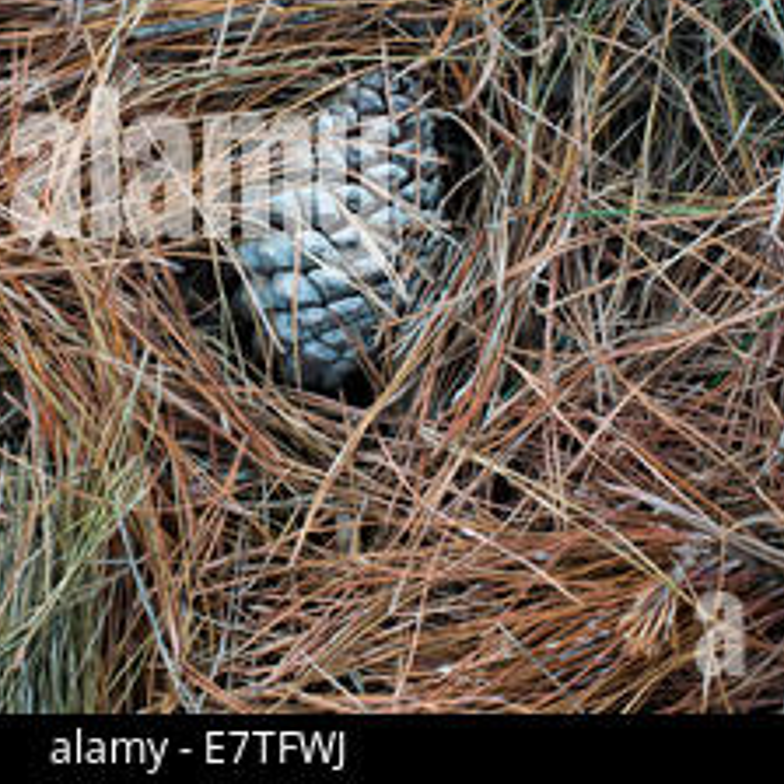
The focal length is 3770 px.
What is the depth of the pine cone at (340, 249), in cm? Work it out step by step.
Edges: (426, 98), (267, 352)
Physical size: about 8.4 cm
Apparent size = sqrt((426 - 267)^2 + (352 - 98)^2) = 300 px
Depth = focal length * physical size / apparent size = 3770 * 8.4 / 300 = 105.6 cm
